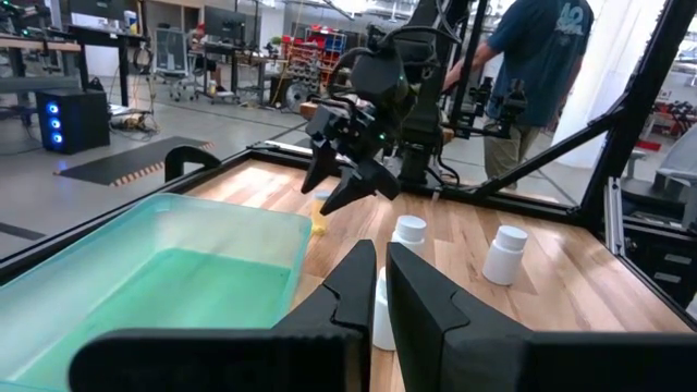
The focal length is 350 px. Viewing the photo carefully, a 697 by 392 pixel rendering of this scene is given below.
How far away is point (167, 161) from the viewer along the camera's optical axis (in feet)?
2.094

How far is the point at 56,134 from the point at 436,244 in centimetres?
354.4

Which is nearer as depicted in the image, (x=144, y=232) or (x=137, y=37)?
(x=144, y=232)

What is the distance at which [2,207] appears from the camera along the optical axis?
205.3 cm

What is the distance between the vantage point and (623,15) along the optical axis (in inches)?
129.65

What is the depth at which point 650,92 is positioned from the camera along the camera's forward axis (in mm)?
616

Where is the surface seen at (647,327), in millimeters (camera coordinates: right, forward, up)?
(363, 427, -156)

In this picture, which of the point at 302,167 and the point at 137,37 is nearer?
the point at 302,167

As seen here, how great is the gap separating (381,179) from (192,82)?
226.96 inches

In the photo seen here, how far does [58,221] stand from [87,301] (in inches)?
86.87

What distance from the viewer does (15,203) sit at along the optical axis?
2.124 metres

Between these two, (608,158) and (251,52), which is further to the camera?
(251,52)

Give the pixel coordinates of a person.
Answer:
(534, 65)

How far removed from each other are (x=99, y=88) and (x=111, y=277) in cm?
392.5

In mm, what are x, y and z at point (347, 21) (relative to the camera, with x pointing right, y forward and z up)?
(-45, 4817, 2449)

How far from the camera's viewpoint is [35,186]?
2.347m

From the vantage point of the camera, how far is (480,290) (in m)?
0.451

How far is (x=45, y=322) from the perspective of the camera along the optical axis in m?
0.288
